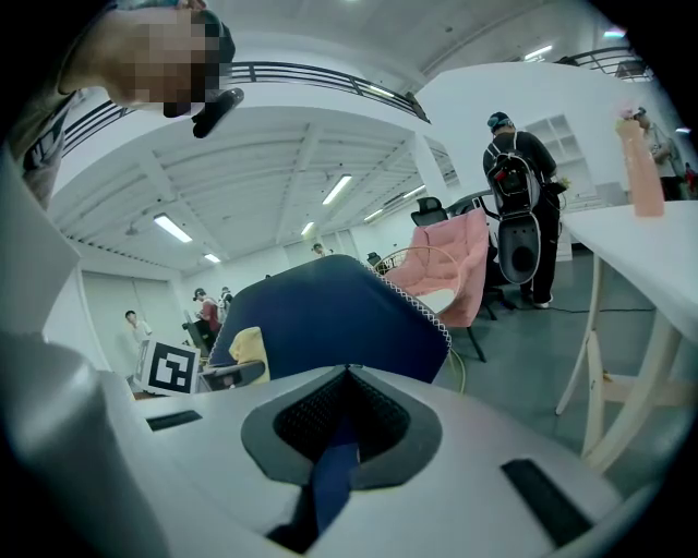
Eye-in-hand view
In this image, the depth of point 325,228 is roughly 515.9 cm.
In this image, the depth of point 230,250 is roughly 424.8 cm.
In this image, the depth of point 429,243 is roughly 130.7 cm.
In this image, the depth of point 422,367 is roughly 23.2 cm.
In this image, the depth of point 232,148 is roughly 142.2 cm.
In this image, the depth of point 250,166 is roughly 187.6 cm.
